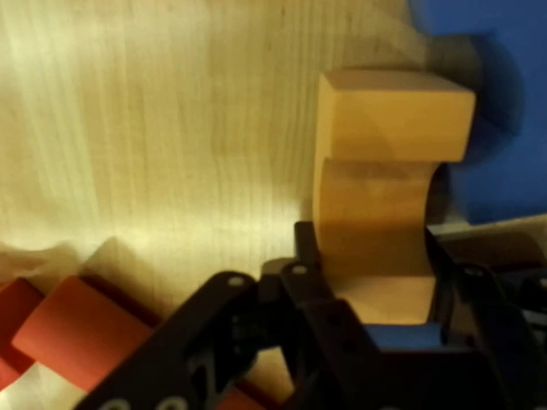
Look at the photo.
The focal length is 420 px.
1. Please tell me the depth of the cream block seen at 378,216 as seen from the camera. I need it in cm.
About 14.1 centimetres
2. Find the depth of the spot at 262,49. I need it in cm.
About 15.6 centimetres
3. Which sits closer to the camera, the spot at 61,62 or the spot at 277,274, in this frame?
The spot at 277,274
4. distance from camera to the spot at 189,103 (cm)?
About 16.9 centimetres
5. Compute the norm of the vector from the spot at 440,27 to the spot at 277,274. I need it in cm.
About 8.3 centimetres
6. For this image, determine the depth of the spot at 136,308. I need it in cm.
About 21.7 centimetres
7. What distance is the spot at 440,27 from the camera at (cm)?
About 10.8 centimetres
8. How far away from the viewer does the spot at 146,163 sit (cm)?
About 18.3 centimetres
